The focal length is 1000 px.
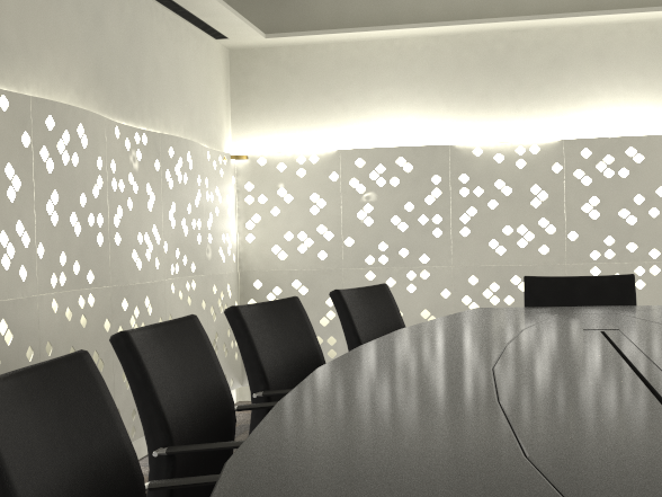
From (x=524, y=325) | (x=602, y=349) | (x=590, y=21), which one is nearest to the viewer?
(x=602, y=349)

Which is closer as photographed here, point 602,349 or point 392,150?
point 602,349

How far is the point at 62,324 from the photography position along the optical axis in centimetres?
346

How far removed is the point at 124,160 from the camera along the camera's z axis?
4044 mm

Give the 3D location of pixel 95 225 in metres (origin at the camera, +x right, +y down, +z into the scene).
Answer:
(-0.88, -0.08, 3.73)

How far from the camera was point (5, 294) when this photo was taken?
3.01 m

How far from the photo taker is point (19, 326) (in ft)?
10.2

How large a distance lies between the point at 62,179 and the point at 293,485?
2626mm

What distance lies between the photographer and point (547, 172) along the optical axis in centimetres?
529

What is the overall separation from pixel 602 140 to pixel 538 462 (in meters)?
4.34

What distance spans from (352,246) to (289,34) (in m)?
1.20

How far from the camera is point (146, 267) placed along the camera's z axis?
4.17 m

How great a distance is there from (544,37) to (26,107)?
3.13m

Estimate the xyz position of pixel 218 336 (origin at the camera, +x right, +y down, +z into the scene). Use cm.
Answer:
(-59, 46, 520)

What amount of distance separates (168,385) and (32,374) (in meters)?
0.60

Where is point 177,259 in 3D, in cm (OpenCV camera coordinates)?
(-72, 5, 465)

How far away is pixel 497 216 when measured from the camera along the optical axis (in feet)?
17.5

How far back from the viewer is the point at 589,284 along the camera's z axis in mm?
3822

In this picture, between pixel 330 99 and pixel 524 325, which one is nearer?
pixel 524 325

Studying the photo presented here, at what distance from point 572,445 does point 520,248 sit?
417 cm

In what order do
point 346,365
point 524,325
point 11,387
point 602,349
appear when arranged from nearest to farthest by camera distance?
point 11,387
point 346,365
point 602,349
point 524,325

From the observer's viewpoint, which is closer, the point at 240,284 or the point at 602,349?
the point at 602,349

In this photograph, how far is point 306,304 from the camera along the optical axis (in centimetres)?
552
